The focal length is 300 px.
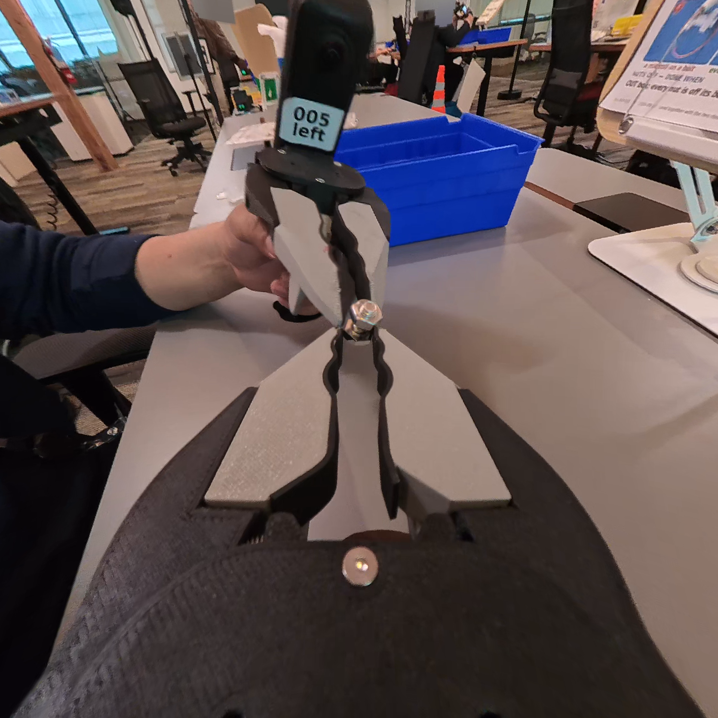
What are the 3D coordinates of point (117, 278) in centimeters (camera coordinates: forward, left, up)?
(30.6, 24.5, 8.1)

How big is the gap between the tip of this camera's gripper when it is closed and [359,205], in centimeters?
9.8

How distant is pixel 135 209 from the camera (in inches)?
115.56

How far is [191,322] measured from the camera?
0.34 m

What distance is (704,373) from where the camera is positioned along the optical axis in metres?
0.24

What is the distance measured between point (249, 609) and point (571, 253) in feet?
1.50

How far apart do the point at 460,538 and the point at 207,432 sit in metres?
0.07

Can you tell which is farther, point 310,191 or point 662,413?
point 662,413

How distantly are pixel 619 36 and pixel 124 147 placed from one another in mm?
5928

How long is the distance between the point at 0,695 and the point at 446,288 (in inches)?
18.86

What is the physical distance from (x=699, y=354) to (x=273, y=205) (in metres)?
0.35

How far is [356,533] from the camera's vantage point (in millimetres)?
181

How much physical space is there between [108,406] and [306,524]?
0.47m

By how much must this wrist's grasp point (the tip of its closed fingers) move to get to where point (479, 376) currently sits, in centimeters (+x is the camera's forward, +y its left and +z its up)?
(10.2, -10.2, -3.0)

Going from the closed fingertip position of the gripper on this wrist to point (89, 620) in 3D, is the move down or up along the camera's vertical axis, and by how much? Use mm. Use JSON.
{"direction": "down", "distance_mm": 55}

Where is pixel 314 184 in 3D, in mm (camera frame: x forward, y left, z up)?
(193, 28, 112)

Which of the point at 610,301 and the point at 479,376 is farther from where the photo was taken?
the point at 610,301

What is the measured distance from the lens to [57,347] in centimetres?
44.0

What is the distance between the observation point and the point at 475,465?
71mm

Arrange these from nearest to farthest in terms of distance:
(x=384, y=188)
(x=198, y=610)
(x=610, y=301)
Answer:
1. (x=198, y=610)
2. (x=610, y=301)
3. (x=384, y=188)

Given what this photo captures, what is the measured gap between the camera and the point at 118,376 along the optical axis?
4.550 ft

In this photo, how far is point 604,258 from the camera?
349mm

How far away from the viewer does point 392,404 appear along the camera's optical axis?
0.294 ft

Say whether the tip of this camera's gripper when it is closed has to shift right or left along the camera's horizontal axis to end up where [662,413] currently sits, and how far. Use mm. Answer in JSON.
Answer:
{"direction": "right", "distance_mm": 218}

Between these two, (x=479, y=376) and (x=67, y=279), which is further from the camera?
(x=67, y=279)

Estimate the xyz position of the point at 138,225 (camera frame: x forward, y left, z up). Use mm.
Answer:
(2629, 1921, 1163)

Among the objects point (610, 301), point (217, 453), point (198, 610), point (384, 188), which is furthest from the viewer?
point (384, 188)
